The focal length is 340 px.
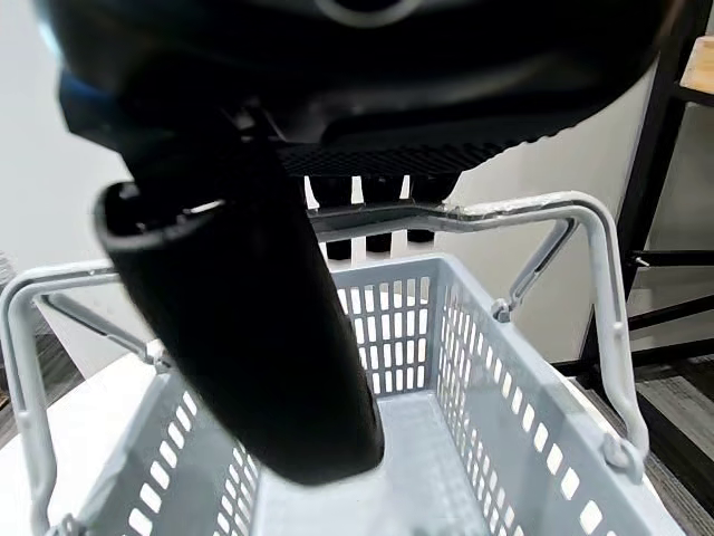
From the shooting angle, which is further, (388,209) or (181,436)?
(181,436)

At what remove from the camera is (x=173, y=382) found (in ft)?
0.829

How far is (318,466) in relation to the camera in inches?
2.95

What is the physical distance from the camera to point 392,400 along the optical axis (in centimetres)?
42.9

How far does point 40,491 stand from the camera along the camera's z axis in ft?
0.465

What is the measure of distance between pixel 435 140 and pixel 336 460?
7.0cm

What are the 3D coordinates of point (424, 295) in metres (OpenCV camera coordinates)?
(0.074, 0.018, 0.359)

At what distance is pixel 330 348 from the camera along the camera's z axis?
0.067 meters

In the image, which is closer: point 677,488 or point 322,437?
point 322,437

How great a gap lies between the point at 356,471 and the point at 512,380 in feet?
0.589

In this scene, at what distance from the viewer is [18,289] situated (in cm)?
12.7

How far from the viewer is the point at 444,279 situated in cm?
33.3

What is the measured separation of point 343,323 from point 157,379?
234mm

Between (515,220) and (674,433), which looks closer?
(515,220)

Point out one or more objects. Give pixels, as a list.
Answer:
- raised wire handle [524, 206]

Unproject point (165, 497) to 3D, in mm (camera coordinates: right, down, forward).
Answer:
(-121, 140, 215)

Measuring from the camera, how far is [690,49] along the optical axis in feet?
1.631

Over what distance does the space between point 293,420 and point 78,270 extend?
0.112m
